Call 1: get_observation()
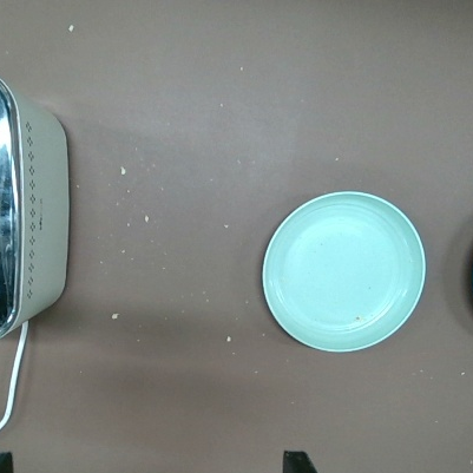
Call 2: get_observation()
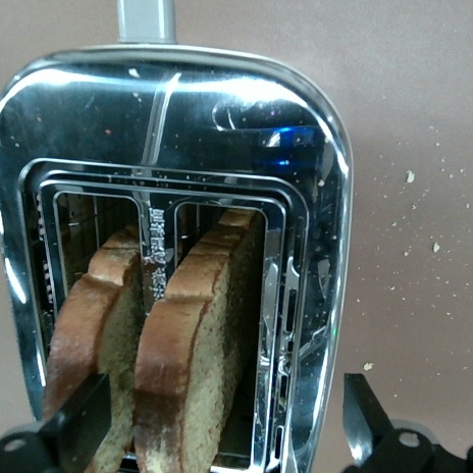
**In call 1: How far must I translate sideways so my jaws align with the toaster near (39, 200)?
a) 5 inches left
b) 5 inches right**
a

